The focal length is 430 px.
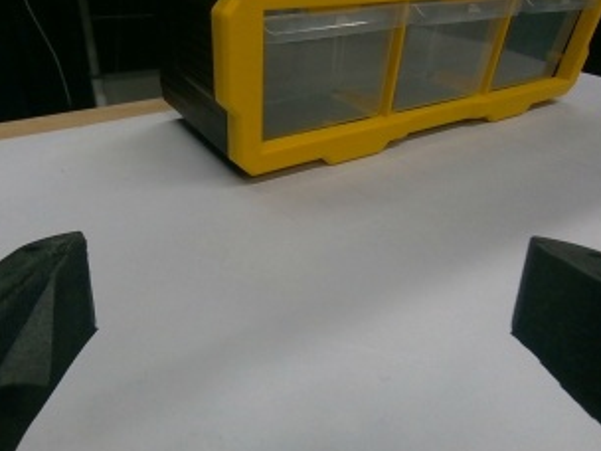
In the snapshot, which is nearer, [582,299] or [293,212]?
[582,299]

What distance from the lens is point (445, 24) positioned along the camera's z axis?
0.34 meters

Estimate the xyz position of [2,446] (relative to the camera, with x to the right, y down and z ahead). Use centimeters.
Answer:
(-4.3, 3.2, 5.8)

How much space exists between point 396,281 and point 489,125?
0.26 metres

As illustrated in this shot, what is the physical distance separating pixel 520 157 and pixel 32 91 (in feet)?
4.35

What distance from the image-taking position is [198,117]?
0.31m

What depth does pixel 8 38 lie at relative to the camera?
110.5cm

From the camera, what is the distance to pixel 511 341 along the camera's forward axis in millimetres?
197

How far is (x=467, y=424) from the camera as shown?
161 mm

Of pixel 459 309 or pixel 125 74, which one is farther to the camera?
pixel 125 74

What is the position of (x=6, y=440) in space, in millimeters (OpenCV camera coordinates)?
(-43, 32, 59)

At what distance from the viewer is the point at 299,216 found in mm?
267

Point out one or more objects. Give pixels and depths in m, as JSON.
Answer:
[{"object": "organizer", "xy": [394, 80], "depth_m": 0.331}]

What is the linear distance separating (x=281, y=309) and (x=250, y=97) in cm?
13.1

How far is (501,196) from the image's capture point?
0.999 ft

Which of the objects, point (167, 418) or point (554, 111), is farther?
point (554, 111)

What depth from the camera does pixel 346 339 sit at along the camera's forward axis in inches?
7.46

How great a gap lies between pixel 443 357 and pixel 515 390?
2.8 cm
